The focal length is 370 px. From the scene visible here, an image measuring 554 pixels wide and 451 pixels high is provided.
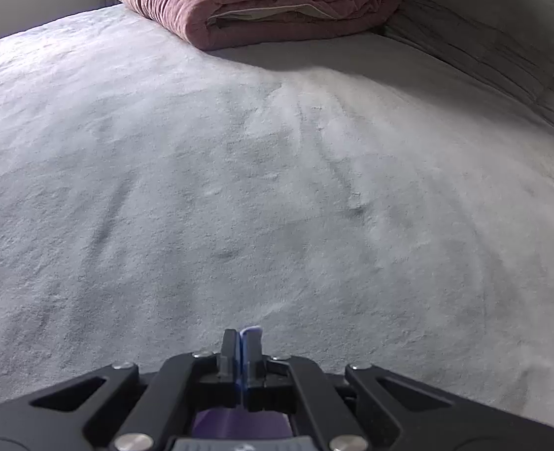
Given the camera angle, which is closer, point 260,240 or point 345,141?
point 260,240

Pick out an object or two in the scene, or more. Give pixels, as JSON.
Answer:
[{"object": "grey padded headboard", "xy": [535, 11]}]

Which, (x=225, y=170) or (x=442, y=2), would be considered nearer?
(x=225, y=170)

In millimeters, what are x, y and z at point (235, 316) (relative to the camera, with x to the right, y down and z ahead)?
(-24, 53, 209)

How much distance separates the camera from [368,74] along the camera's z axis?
518 mm

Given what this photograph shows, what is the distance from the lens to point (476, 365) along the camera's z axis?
0.195 meters

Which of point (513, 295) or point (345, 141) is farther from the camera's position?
point (345, 141)

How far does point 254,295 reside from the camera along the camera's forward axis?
0.725ft

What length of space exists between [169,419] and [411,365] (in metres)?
0.172

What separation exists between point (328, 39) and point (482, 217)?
0.508 metres

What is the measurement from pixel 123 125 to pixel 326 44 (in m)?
0.434

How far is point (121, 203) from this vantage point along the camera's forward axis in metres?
0.270

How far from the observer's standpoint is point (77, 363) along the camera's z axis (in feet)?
0.566

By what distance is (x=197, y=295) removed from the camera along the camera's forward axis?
21.7cm

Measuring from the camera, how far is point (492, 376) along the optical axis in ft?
0.622

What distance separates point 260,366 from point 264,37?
0.622 meters

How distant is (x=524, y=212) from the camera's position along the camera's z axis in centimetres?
31.4

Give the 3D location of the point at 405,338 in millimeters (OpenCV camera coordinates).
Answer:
(80, 67, 207)
